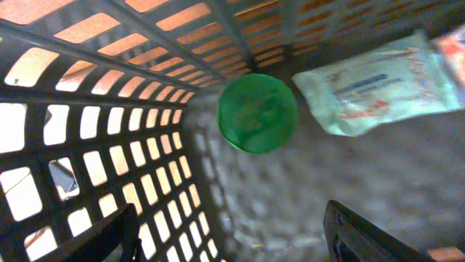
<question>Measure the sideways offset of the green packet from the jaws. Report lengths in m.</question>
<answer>0.149 m to the right</answer>
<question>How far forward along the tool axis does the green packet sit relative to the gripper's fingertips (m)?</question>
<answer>roughly 0.149 m</answer>
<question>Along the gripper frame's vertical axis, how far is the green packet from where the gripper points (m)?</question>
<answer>0.013 m up</answer>
